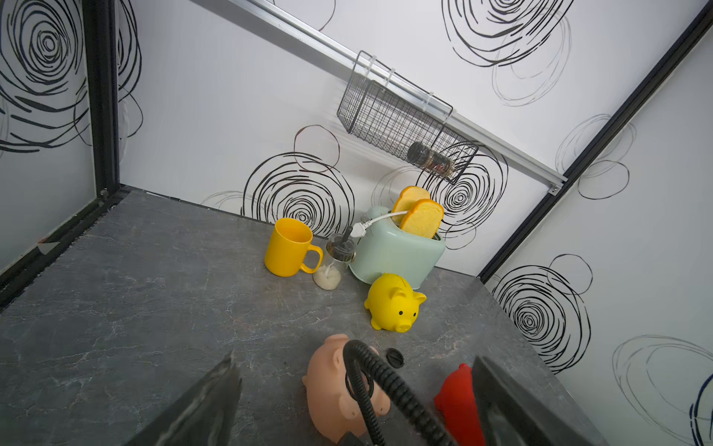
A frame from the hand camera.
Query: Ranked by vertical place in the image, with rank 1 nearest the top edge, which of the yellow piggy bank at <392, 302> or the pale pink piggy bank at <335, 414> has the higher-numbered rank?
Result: the pale pink piggy bank
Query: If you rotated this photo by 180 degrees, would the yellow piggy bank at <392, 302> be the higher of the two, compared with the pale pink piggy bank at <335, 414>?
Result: no
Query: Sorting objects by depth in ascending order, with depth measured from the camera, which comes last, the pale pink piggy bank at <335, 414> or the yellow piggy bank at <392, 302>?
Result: the yellow piggy bank
